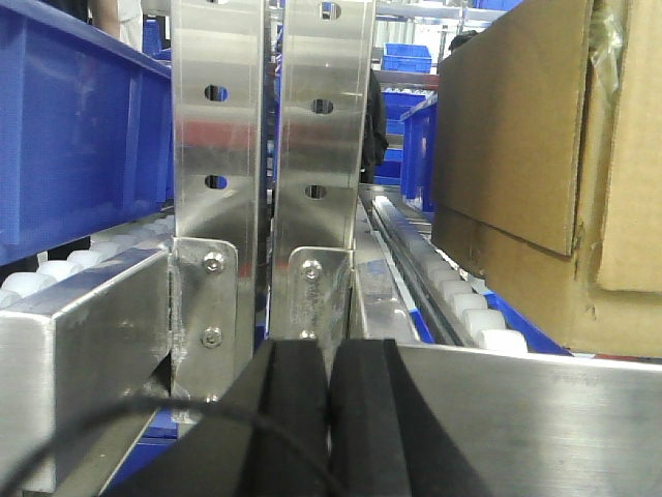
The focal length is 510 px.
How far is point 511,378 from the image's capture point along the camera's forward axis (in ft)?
0.624

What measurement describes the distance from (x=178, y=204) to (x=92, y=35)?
0.634 ft

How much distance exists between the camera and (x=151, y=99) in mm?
551

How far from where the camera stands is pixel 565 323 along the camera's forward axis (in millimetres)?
275

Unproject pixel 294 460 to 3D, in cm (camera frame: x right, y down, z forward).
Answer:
(-0.4, 3.4, 7.5)

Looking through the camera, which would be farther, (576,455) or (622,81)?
(622,81)

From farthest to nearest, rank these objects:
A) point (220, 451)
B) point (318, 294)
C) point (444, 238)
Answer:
1. point (444, 238)
2. point (318, 294)
3. point (220, 451)

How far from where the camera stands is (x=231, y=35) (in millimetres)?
273

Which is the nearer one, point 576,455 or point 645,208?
point 576,455

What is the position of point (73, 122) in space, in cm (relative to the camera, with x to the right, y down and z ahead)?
(-19.3, -8.1, 40.6)

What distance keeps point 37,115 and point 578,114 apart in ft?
1.079

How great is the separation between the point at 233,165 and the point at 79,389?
0.480 ft

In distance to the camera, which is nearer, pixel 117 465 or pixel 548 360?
pixel 548 360

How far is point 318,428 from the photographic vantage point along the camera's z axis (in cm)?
8.4

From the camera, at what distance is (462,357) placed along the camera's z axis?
18.6 cm

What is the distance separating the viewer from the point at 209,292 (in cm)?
30.8

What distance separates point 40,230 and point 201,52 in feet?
0.619

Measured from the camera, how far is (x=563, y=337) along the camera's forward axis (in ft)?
0.904

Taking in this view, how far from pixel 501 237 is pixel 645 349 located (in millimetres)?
120

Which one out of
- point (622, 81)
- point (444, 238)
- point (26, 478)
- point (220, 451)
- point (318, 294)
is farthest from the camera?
point (444, 238)

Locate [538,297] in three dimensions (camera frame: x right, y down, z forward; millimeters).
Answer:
(130, 43, 305)

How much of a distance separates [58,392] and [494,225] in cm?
29.9

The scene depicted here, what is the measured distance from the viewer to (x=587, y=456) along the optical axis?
0.628 feet
